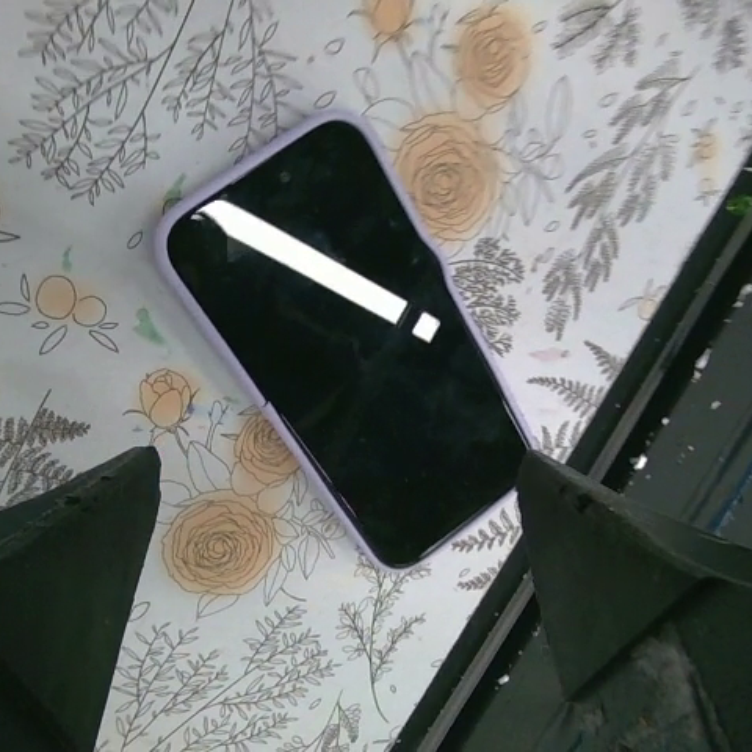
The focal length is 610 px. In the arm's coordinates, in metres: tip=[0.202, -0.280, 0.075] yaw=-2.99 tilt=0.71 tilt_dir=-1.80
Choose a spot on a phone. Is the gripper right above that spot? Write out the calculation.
Phone: at (303, 265)
Going straight down, the gripper lands at: (288, 409)
Error right in the image ≈ 0.004 m
Error up in the image ≈ 0.046 m
Image right, in the arm's axes = (cos(yaw), sin(yaw)) = (cos(-2.99), sin(-2.99)) = (-0.989, -0.151)
Image up, in the arm's axes = (-sin(yaw), cos(yaw)) = (0.151, -0.989)
Move = error right · image right + error up · image up = 0.004 · (-0.989, -0.151) + 0.046 · (0.151, -0.989) = (0.003, -0.046) m
New position = tip + move = (0.202, -0.280) + (0.003, -0.046) = (0.205, -0.326) m
Distance to move = √(0.003² + (-0.046)²) = 0.046 m
Lined up (within 0.02 m)? 0.046 ≥ 0.02, so no
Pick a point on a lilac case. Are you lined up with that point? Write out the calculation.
Lilac case: at (282, 141)
Going straight down, the gripper lands at: (288, 409)
Error right in the image ≈ -0.002 m
Error up in the image ≈ 0.081 m
Image right, in the arm's axes = (cos(yaw), sin(yaw)) = (cos(-2.99), sin(-2.99)) = (-0.989, -0.151)
Image up, in the arm's axes = (-sin(yaw), cos(yaw)) = (0.151, -0.989)
Move = error right · image right + error up · image up = -0.002 · (-0.989, -0.151) + 0.081 · (0.151, -0.989) = (0.014, -0.080) m
New position = tip + move = (0.202, -0.280) + (0.014, -0.080) = (0.216, -0.360) m
Distance to move = √(0.014² + (-0.080)²) = 0.081 m
Lined up (within 0.02 m)? 0.081 ≥ 0.02, so no
